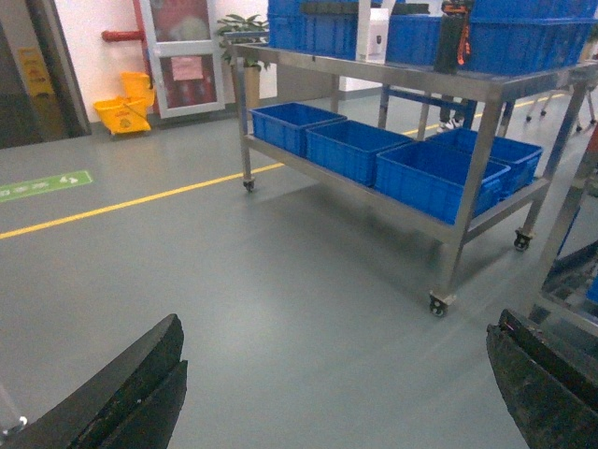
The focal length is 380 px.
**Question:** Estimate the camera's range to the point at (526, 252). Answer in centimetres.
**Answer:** 194.7 centimetres.

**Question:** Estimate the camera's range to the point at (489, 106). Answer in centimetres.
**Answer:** 110.8 centimetres.

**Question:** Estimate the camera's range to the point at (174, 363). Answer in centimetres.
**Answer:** 9.9 centimetres.

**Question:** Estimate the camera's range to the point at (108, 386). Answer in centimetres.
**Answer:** 7.3 centimetres.

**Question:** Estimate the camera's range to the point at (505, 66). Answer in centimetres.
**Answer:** 132.4 centimetres.

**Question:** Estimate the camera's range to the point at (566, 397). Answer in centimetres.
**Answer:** 7.7 centimetres.

